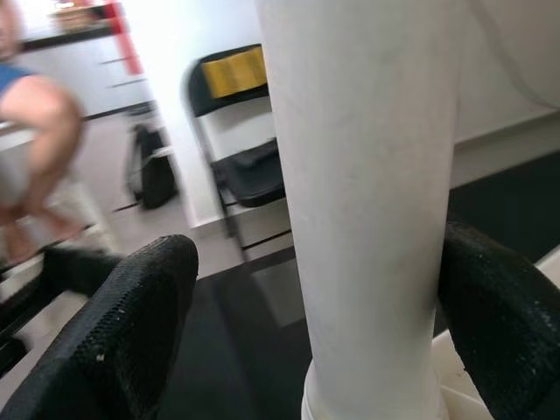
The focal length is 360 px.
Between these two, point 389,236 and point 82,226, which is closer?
point 389,236

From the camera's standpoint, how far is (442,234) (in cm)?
7.6

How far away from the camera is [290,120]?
0.064 metres

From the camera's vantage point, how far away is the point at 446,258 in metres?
0.081

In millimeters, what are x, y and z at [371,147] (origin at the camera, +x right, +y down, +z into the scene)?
(15, -10, 60)

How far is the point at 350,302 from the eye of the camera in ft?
0.251

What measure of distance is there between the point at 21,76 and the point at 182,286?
1066 mm

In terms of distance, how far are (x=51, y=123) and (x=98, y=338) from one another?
1.023 m

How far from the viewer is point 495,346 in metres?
0.067

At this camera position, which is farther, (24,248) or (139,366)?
(24,248)

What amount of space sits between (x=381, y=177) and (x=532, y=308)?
34 millimetres

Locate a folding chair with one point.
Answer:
[254, 178]

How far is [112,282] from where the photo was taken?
7.2cm

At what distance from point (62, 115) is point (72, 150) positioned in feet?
0.309

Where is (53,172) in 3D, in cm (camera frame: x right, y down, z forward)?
(-61.2, -9.4, 94.1)

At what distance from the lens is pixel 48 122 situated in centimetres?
88.5

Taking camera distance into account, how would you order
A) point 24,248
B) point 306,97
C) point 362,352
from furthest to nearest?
point 24,248
point 362,352
point 306,97

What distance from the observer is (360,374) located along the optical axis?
86 mm

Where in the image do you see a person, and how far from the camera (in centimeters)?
(58, 121), 89.3 centimeters
